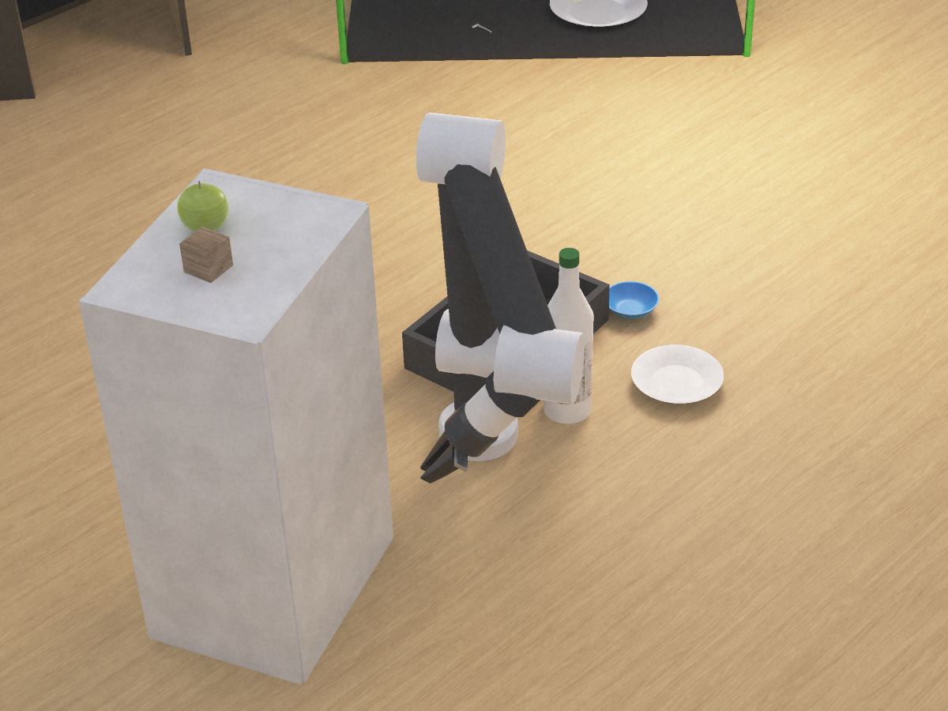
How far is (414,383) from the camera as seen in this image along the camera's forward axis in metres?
2.85

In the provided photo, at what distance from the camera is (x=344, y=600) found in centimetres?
244.2

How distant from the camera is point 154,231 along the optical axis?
7.155ft

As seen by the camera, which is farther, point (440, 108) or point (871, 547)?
point (440, 108)

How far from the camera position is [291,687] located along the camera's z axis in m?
2.36

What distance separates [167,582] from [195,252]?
50.6cm

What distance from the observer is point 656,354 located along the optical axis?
287.0cm

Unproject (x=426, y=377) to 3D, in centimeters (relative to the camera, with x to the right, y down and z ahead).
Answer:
(-7.6, 3.5, 285.7)

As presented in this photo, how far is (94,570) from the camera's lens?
8.340 feet

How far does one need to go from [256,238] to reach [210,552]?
1.365 ft

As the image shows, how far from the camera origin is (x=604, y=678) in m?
2.36

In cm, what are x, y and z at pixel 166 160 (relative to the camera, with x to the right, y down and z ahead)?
(-59.2, -37.4, 339.2)

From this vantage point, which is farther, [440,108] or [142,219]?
[440,108]

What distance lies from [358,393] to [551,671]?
1.502ft

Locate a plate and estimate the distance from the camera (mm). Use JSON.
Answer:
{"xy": [677, 374], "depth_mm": 2849}

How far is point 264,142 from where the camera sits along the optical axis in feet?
11.27

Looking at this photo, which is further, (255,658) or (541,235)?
(541,235)

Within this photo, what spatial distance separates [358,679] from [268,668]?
0.397 feet
